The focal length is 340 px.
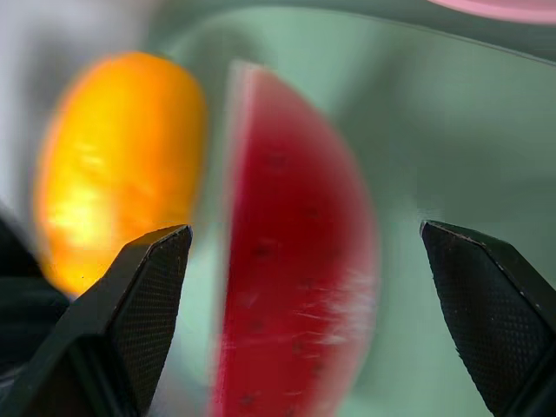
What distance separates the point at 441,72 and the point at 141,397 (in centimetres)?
12.4

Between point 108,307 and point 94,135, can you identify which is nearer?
point 108,307

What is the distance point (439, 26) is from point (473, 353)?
0.322ft

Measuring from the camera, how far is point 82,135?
0.419ft

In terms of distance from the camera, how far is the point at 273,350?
86mm

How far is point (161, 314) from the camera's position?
76 mm

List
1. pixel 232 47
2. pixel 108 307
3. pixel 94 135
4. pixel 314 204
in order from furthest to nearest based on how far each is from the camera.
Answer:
pixel 232 47, pixel 94 135, pixel 314 204, pixel 108 307

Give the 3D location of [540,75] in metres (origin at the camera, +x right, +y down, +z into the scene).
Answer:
(0.078, -0.038, 0.099)

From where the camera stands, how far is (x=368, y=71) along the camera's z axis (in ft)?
0.406

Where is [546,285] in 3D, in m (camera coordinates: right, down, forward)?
(0.052, 0.015, 0.065)

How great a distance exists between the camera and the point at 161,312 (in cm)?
7.6

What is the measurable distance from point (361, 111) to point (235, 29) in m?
0.070

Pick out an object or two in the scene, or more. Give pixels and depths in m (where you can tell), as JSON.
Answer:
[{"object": "mango", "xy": [113, 165], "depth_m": 0.125}, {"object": "watermelon wedge", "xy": [295, 253]}]

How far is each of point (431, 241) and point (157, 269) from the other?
0.238 feet

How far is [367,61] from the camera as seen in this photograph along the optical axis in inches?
4.86

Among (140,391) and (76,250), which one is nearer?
(140,391)

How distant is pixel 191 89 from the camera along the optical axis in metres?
0.132

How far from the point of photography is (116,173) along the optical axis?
12.6cm
